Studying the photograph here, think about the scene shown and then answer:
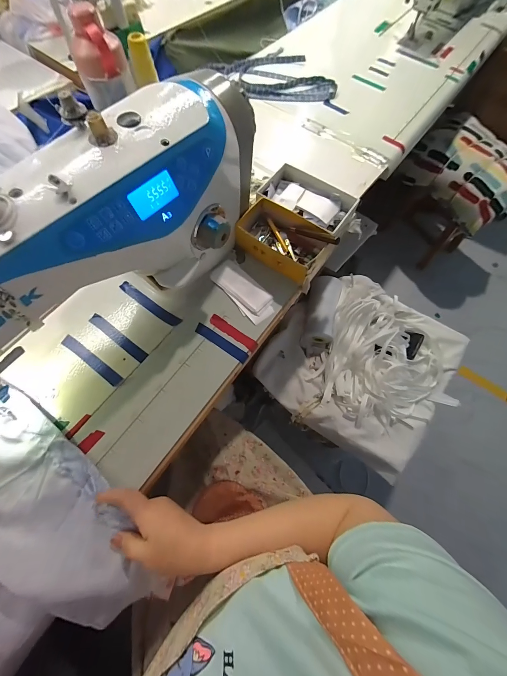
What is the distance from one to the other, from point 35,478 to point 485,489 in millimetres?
1605

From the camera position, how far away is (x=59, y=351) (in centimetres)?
41.8

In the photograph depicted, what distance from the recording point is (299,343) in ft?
2.255

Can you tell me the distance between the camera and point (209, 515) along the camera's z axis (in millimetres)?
474

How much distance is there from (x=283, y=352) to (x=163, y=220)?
0.452 metres

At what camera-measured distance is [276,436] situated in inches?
42.15

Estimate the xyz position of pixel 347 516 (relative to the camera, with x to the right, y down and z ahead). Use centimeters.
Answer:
(11.4, 21.7, 32.9)

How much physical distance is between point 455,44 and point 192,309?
116.8cm

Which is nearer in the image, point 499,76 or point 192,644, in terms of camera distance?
point 192,644

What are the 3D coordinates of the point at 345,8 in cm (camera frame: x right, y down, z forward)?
(30.4, -108.9, 89.6)

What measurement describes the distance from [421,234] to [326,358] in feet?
3.588

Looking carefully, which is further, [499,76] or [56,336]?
[499,76]

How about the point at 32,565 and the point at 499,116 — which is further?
the point at 499,116

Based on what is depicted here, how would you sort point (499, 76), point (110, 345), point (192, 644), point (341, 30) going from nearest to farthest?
1. point (192, 644)
2. point (110, 345)
3. point (341, 30)
4. point (499, 76)

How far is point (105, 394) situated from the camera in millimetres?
391

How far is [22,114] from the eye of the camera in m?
0.668

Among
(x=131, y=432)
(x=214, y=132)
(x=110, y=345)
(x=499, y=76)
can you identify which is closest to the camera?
(x=214, y=132)

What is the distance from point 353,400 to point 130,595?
50.1cm

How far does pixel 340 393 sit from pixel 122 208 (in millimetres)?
541

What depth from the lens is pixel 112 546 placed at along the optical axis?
0.310m

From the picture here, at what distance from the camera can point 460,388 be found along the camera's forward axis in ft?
4.023

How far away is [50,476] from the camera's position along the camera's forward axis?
1.128 feet

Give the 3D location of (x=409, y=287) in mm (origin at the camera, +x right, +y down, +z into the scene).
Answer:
(774, -250, 1346)
